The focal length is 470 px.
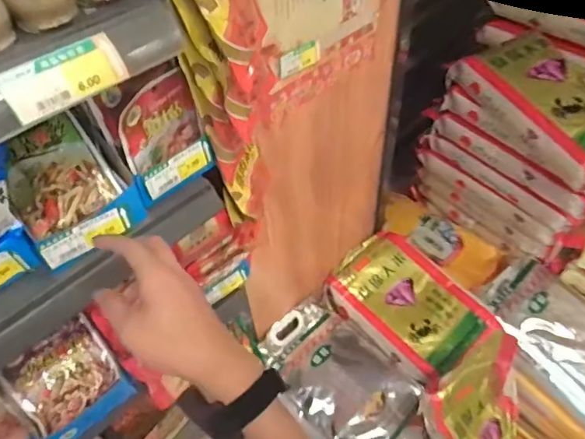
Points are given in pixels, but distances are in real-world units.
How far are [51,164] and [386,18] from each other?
621 millimetres

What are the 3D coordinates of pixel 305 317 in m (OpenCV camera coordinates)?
(0.034, 0.252, 1.222)

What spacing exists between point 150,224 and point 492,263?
1117mm

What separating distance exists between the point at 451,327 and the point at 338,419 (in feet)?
1.162

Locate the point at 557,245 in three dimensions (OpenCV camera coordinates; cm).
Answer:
(73.2, 7.2, 126.6)

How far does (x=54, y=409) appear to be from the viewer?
23.30 inches

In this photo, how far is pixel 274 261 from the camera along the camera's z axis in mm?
1041

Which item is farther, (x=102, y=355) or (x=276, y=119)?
(x=276, y=119)

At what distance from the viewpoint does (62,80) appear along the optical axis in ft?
1.202

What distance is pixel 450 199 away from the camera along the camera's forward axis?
4.988 feet

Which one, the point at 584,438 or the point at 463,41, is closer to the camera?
the point at 584,438

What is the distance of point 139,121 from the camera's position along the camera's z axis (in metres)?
0.496

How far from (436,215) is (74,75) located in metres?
1.392

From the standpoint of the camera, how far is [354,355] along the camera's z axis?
1.130 meters

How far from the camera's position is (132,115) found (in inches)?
18.99

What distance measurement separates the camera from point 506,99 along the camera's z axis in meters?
1.130

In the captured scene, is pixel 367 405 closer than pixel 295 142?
No

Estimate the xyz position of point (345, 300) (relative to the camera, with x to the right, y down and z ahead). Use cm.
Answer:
(13.7, 20.9, 122.3)

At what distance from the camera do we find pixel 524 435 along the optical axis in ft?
4.303

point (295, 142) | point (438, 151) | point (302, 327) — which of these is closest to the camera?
point (295, 142)

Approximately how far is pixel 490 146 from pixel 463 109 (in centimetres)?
12.5

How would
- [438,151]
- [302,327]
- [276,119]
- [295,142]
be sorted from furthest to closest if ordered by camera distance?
[438,151]
[302,327]
[295,142]
[276,119]

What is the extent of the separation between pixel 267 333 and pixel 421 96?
159.3cm
